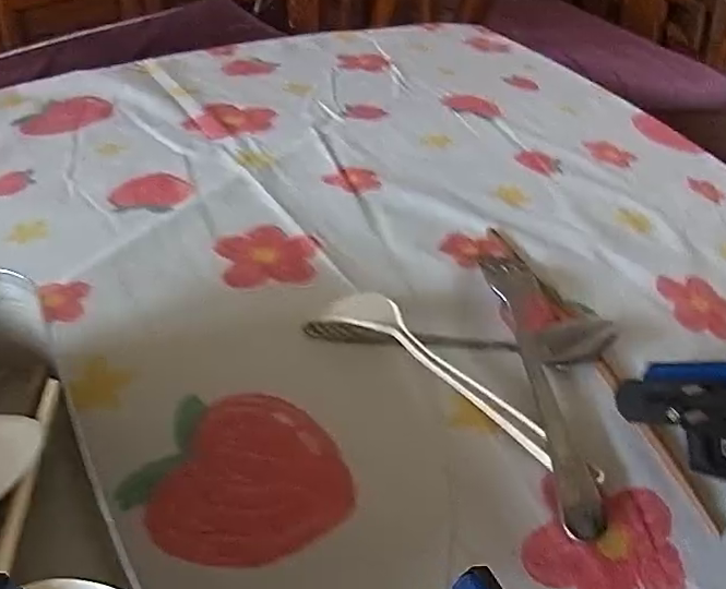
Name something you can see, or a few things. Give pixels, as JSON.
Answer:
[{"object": "grey metal tray", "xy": [122, 537]}]

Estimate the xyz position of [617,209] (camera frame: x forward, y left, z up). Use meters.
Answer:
(0.422, -0.169, 0.060)

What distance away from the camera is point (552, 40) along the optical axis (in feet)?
3.43

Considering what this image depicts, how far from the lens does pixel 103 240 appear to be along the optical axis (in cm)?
34.6

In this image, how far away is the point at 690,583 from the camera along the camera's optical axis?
0.21m

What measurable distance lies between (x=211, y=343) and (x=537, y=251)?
19.0 centimetres

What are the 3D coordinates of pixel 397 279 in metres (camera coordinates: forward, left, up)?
(0.336, -0.018, 0.008)

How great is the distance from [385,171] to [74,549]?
0.30 meters

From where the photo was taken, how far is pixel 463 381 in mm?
282

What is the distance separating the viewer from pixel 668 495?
0.24m

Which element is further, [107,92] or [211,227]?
[107,92]

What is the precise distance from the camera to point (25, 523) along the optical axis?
0.21 m

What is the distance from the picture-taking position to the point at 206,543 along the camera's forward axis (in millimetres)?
210

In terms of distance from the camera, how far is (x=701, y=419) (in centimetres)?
20.1

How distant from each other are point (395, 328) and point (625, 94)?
0.87 meters

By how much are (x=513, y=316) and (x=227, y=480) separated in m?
0.16

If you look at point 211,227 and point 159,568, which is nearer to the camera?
point 159,568

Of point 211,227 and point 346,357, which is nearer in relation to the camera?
point 346,357
